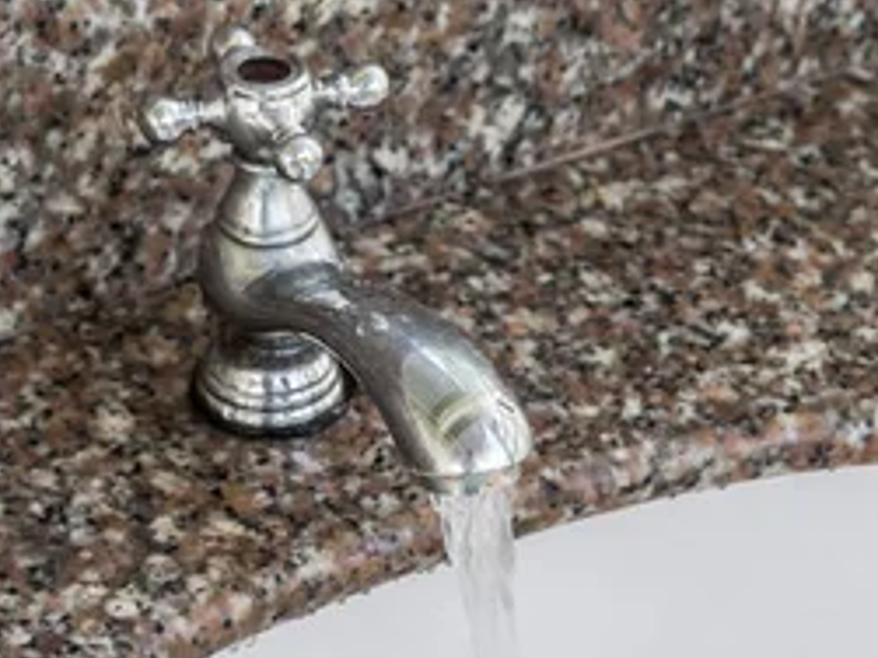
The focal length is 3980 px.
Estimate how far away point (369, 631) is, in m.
1.133
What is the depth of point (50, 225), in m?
1.156
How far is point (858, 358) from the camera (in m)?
1.172
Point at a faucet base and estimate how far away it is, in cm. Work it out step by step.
Pixel: (271, 386)
Endpoints: (197, 379), (348, 390)
Apparent span = sqrt((348 - 197)^2 + (390 - 379)^2) = 151 px
Physical span ≈ 4.3 cm
Distance from the camera = focal length * physical span / apparent span = 3980 * 4.3 / 151 = 113.3 cm
